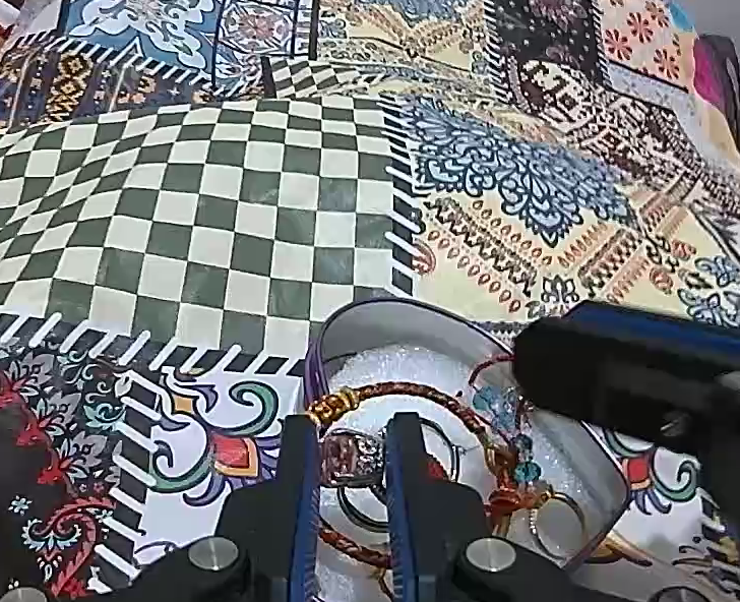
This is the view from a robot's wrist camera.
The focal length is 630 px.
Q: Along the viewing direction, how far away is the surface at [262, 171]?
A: roughly 233 millimetres
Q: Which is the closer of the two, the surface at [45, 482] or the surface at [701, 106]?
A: the surface at [45, 482]
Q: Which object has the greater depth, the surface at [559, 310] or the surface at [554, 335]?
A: the surface at [559, 310]
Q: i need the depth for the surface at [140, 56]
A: roughly 400 millimetres
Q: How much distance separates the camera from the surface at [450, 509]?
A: roughly 92 millimetres
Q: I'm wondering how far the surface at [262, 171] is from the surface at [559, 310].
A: roughly 123 millimetres
